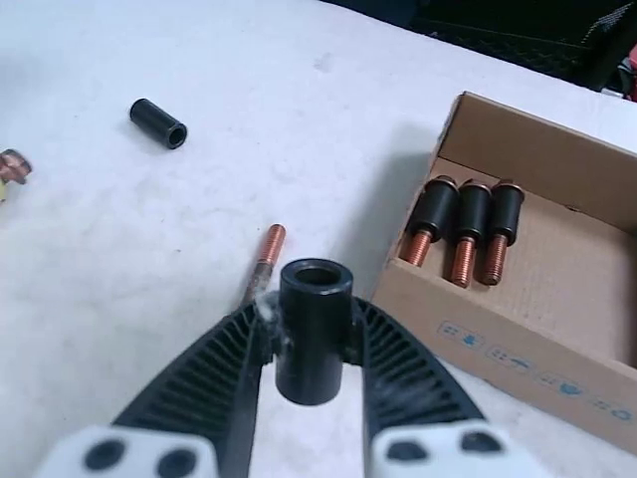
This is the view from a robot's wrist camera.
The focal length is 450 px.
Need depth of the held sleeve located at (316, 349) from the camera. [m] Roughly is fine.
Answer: 0.12 meters
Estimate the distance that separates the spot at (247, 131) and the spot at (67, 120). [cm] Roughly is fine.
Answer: 11 centimeters
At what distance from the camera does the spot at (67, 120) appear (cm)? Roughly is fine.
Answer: 27 centimeters
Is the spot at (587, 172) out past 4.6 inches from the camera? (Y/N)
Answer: Y
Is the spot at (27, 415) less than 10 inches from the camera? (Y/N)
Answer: Y
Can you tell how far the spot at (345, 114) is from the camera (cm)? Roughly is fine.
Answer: 30 centimeters
